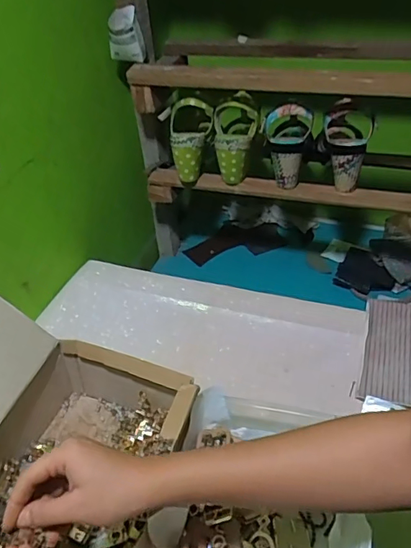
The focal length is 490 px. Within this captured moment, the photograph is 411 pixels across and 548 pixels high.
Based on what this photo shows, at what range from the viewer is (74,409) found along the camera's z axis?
0.667 metres

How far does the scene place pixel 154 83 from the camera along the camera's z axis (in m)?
0.846

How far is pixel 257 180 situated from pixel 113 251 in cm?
36.1

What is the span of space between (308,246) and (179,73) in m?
0.515

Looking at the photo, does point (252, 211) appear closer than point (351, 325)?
No

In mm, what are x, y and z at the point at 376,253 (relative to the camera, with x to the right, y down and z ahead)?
(372, -45, 1063)

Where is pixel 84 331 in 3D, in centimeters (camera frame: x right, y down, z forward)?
(-18.9, 9.0, 76.5)

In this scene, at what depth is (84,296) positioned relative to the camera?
834mm

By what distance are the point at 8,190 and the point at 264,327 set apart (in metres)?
0.432

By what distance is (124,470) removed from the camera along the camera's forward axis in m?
0.374

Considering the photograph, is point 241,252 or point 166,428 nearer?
point 166,428

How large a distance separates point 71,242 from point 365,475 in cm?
67.9

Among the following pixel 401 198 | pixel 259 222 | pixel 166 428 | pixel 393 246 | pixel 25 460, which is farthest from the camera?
pixel 259 222

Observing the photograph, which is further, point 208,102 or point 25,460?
point 208,102

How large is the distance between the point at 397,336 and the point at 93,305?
1.588 feet

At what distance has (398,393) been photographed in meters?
0.662

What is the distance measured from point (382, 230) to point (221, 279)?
0.422 meters

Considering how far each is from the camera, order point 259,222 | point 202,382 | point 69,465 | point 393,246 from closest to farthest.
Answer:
point 69,465 < point 202,382 < point 393,246 < point 259,222

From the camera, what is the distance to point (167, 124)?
2.971 ft

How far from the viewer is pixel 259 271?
3.652ft

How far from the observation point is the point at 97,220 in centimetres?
99.3

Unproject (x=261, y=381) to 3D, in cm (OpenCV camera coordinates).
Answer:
(8.0, 15.5, 69.9)

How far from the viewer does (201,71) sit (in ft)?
2.653
